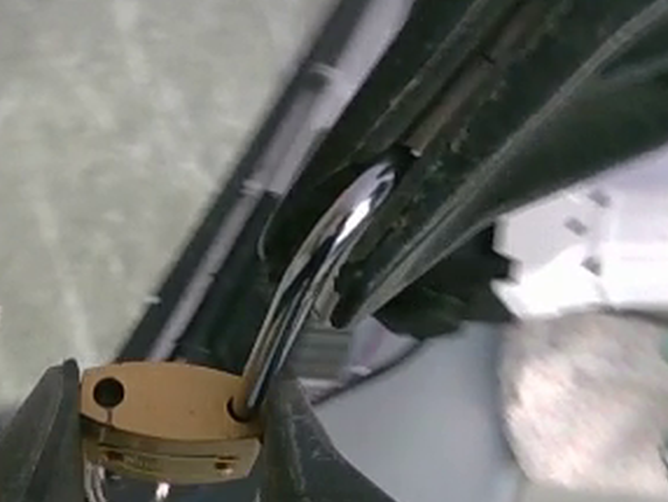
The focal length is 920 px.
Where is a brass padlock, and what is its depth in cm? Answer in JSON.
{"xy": [162, 423], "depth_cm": 14.1}
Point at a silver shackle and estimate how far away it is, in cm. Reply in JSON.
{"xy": [332, 236], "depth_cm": 10.6}
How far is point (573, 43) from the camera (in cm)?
9.8
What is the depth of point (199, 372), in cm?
14.9
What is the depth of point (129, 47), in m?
0.464
